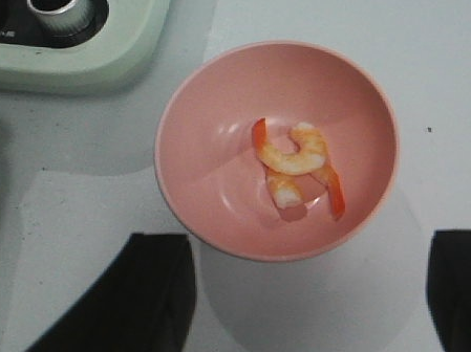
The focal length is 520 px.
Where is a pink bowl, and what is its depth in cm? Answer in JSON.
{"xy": [287, 82], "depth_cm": 33.1}
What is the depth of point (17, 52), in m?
0.32
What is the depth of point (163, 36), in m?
0.39
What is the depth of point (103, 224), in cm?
32.5
